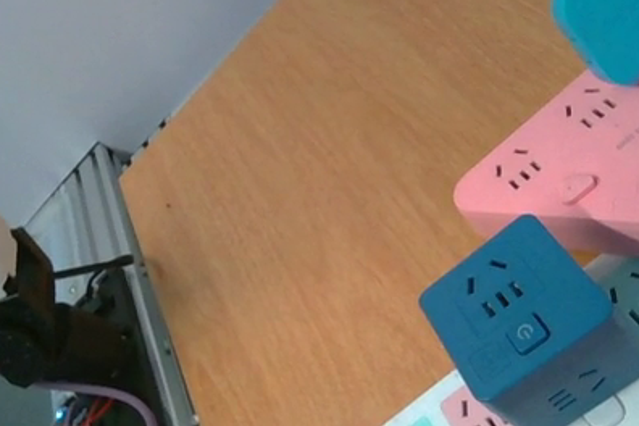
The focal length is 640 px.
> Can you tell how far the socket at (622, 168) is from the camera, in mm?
roughly 266 mm
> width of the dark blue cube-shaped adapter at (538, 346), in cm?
roughly 5.8 cm
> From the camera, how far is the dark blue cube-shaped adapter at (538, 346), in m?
roughly 0.227 m
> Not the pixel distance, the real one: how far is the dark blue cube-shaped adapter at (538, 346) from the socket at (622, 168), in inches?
roughly 3.8 in
